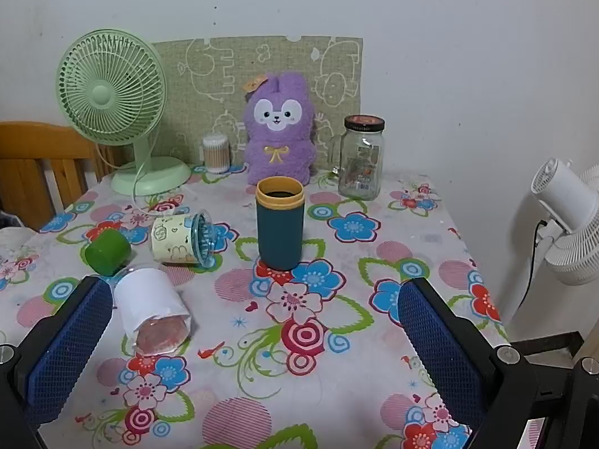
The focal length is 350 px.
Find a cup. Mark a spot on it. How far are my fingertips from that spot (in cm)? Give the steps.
Where the fingertips would meet: at (257, 277), depth ≈ 12.9 cm
Cup: at (279, 195), depth ≈ 43.1 cm
Ahead = object depth - fingertip depth = 43.1 - 12.9 = 30.2 cm
Right of the fingertips ≈ 3.1 cm
Down from the fingertips ≈ -2.0 cm
Total distance = sqrt(ahead^2 + right^2 + down^2) = sqrt(30.2^2 + 3.1^2 + (-2.0)^2) = 30.4 cm
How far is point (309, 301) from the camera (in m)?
0.384
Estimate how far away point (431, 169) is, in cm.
70.3
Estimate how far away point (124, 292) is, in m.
0.317
